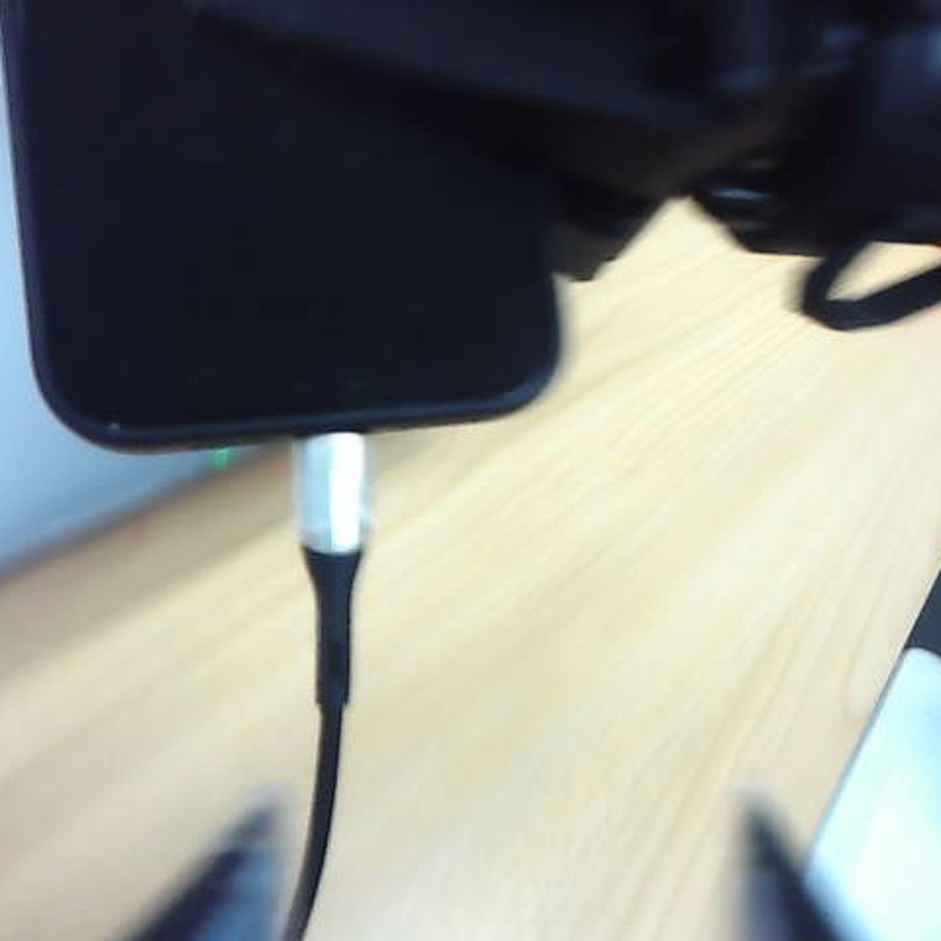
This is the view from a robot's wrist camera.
What's the spacing between the jaw tips and the black phone in m?
0.091 m

